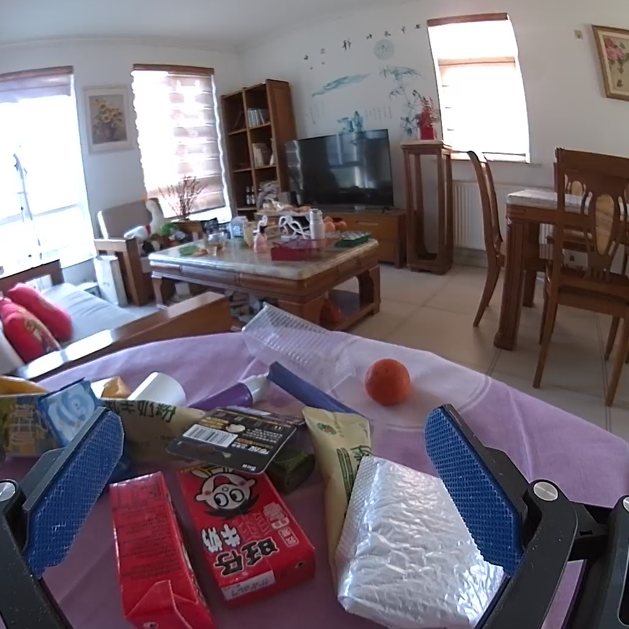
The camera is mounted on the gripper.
- If a printed copy of the photo were rotated by 180 degrees twice, where would the red carton @ (164, 602) be, right or left?
- left
- If this photo were mirrored left to right, would the red carton @ (164, 602) end up on the left half?
- no
